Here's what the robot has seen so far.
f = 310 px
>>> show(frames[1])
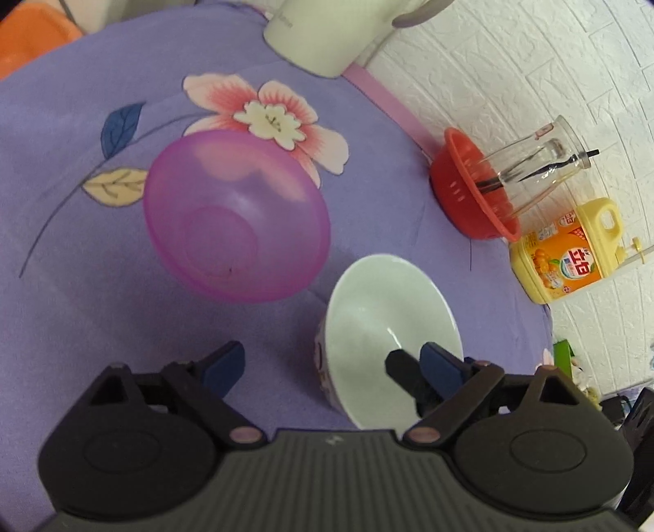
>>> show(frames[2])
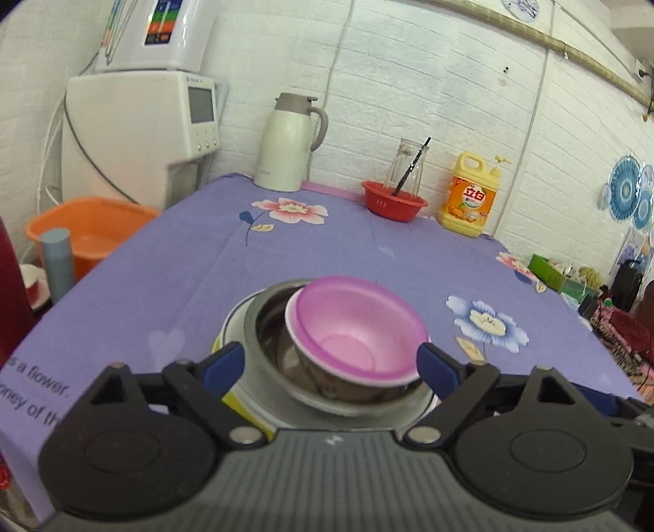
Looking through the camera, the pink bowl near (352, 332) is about 23.3 cm away.
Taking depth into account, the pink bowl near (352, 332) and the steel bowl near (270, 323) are 6.3 cm apart.
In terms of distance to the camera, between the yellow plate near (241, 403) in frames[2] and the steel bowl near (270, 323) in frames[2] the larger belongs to the steel bowl.
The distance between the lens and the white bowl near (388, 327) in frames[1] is 20.2 cm.
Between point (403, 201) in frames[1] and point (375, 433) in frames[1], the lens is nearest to point (375, 433) in frames[1].
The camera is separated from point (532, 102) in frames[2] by 73.3 cm.
